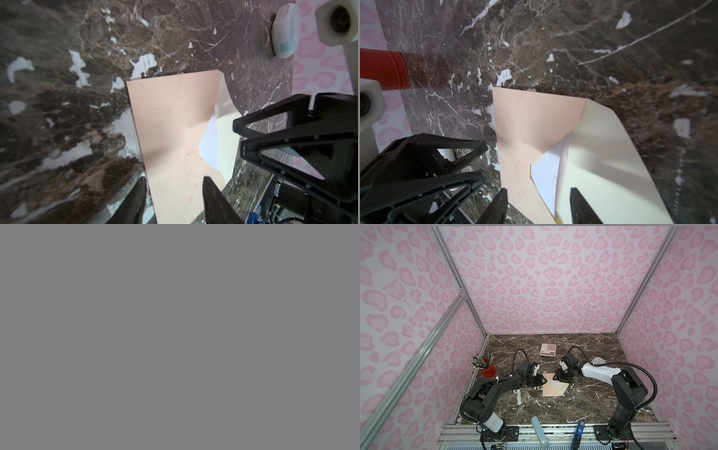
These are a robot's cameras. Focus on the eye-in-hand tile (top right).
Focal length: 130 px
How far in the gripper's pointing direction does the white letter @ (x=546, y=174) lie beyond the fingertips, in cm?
About 3.2cm, forward only.
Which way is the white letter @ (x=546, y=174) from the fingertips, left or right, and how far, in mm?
Maybe 10mm to the right.
